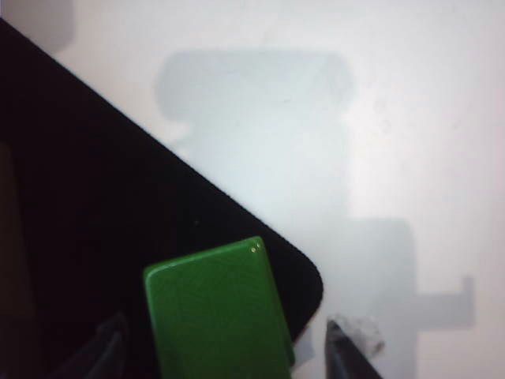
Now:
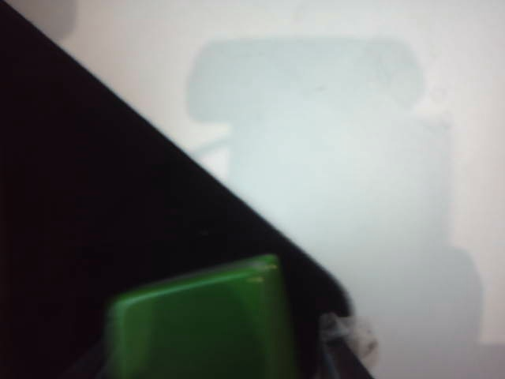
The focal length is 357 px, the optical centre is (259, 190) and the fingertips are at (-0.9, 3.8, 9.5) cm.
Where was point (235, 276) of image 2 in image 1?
[237, 247]
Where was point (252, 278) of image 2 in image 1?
[250, 248]
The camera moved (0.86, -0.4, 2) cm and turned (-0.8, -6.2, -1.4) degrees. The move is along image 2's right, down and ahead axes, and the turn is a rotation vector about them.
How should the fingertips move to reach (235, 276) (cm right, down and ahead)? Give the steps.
In image 1: (237, 247)
Lens distortion: small
Corrected for the turn = (237, 247) rotated by (0.8, 6.2, 1.4) degrees = (274, 242)
Parallax in x = 274 - 235 = 39 px
Pixels from centre = 274 - 259 = 15 px
Depth = (focal length * move right - pixels from centre * move ahead) / parallax = (357 * 0.86 - 15 * 2) / 39 = (307.02 - 30) / 39 = 277.02 / 39 = 7.1 cm
Right of the camera = (x - centre x) * depth / focal length = (235 - 259) * 7.1 / 357 = -0.5 cm
Down from the camera = (y - centre y) * depth / focal length = (276 - 190) * 7.1 / 357 = 1.7 cm
Offset = (right, down, depth) - fingertips = (-0.5, 1.7, 7.1) - (-0.9, 3.8, 9.5) = (0.4, -2.1, -2.4) cm
Between the fingers? no
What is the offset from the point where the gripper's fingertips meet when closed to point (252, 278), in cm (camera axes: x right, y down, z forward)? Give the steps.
In image 1: (250, 248)
Lens distortion: small
Corrected for the turn = (250, 248) rotated by (0.8, 6.2, 1.4) degrees = (287, 243)
Parallax in x = 287 - 252 = 35 px
Pixels from centre = 287 - 259 = 28 px
Depth = (focal length * move right - pixels from centre * move ahead) / parallax = (357 * 0.86 - 28 * 2) / 35 = (307.02 - 56) / 35 = 251.02 / 35 = 7.2 cm
Right of the camera = (x - centre x) * depth / focal length = (252 - 259) * 7.2 / 357 = -0.1 cm
Down from the camera = (y - centre y) * depth / focal length = (278 - 190) * 7.2 / 357 = 1.8 cm
Offset = (right, down, depth) - fingertips = (-0.1, 1.8, 7.2) - (-0.9, 3.8, 9.5) = (0.8, -2.0, -2.3) cm
Between the fingers? no
